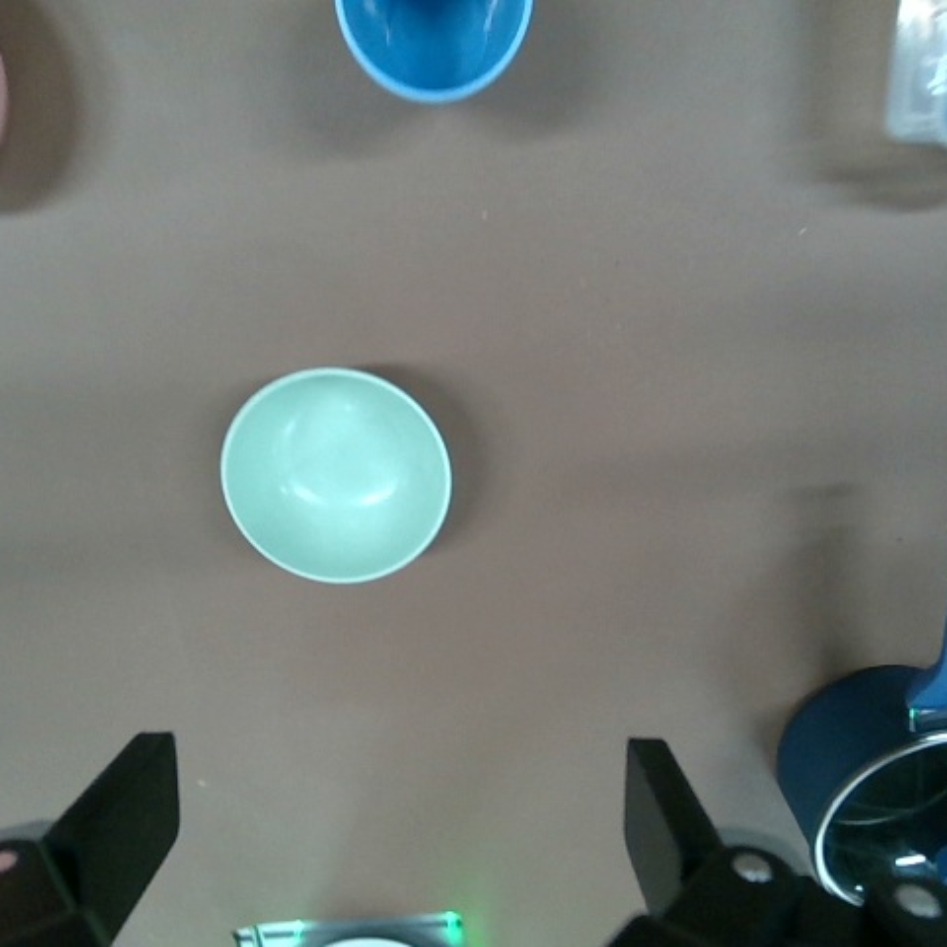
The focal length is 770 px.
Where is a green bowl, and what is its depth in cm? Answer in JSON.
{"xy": [338, 478], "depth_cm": 50.6}
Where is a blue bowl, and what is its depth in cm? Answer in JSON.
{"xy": [435, 50], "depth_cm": 41.2}
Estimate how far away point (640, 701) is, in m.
0.572
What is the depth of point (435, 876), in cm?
63.6
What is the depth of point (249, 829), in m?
0.617
